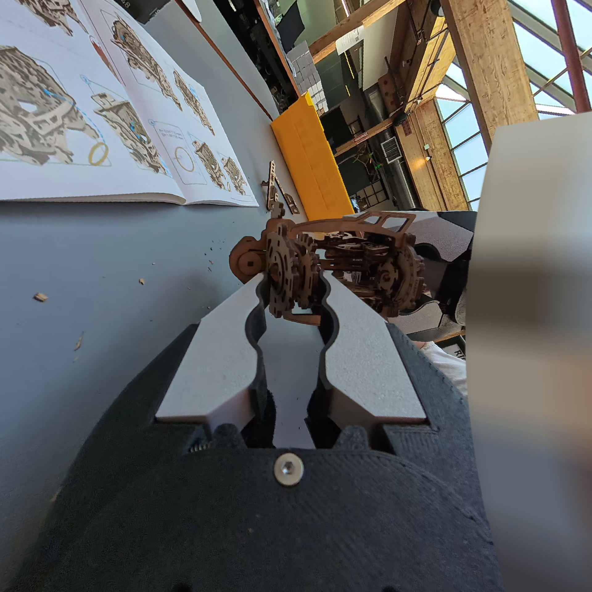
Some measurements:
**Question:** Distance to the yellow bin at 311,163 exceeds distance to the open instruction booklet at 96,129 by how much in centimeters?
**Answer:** Approx. 44.2 centimeters.

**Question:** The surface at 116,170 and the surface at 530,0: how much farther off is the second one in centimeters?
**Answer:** Approx. 387.2 centimeters.

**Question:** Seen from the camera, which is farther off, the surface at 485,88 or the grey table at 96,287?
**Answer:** The surface at 485,88.

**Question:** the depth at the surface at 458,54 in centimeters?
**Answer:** Approx. 354.2 centimeters.

